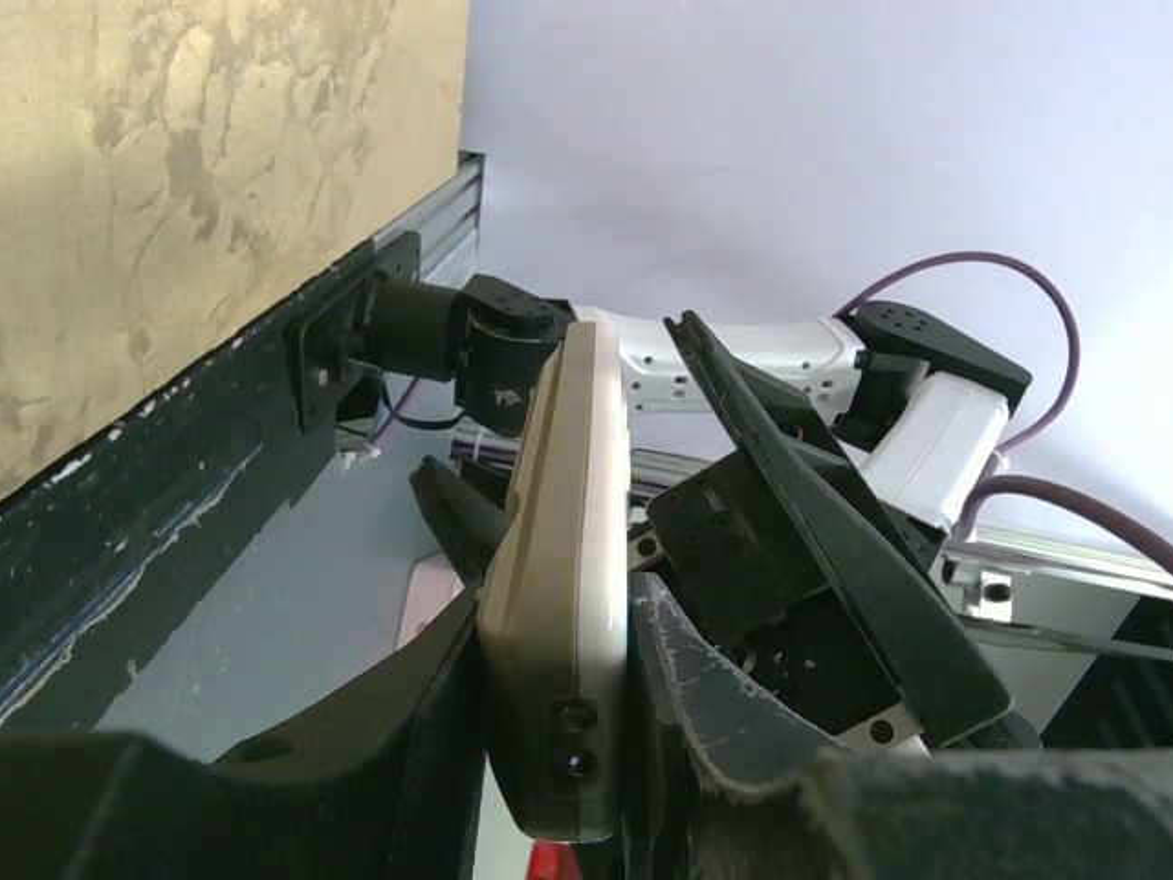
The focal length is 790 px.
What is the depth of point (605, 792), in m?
0.106
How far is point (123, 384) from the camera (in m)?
0.302
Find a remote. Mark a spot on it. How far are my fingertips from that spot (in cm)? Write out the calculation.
Where the fingertips would meet: at (567, 576), depth: about 14.8 cm
Remote: at (563, 550), depth: about 10.7 cm
Forward = object depth - fingertip depth = 10.7 - 14.8 = -4.1 cm
Right of the fingertips: about 0.2 cm
Down from the fingertips: about -1.0 cm
Total distance = sqrt(forward^2 + right^2 + down^2) = sqrt((-4.1)^2 + 0.2^2 + (-1.0)^2) = 4.2 cm
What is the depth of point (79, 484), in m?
0.285
